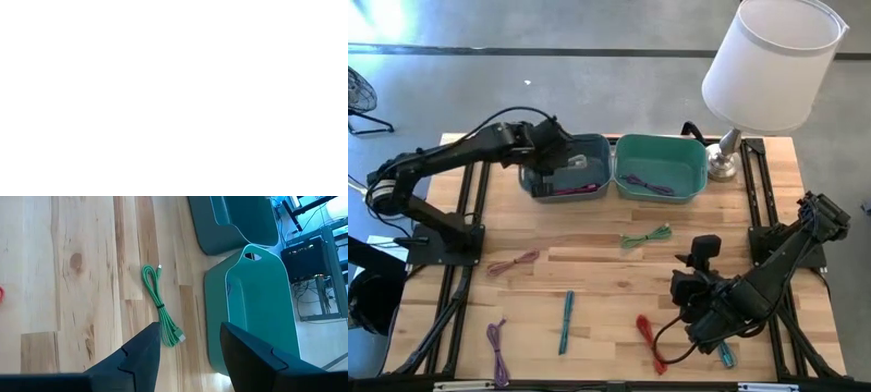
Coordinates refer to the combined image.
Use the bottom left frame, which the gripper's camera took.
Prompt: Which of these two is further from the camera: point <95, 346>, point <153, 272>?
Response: Point <153, 272>.

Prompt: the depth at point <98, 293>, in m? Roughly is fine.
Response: 0.32 metres.

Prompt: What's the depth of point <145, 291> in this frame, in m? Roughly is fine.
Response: 0.37 metres.

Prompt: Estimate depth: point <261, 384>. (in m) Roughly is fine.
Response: 0.07 metres.

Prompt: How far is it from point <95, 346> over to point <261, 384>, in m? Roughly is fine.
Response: 0.28 metres.

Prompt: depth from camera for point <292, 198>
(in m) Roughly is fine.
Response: 2.97 metres.

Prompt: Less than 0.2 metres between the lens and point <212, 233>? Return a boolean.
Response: False

